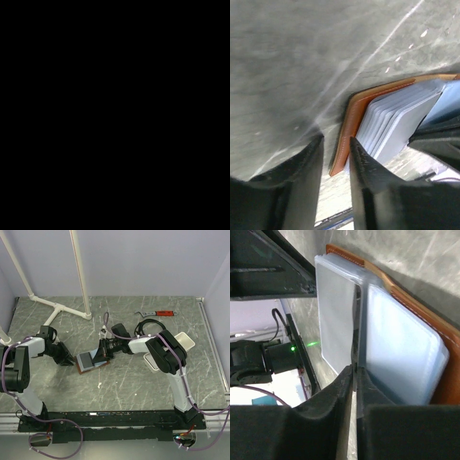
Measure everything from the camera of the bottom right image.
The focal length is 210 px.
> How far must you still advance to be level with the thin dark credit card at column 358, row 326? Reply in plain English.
The remaining forward travel before the fingers are even with the thin dark credit card at column 358, row 326 is 0.8 centimeters.
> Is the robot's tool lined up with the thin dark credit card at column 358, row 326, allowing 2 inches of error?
Yes
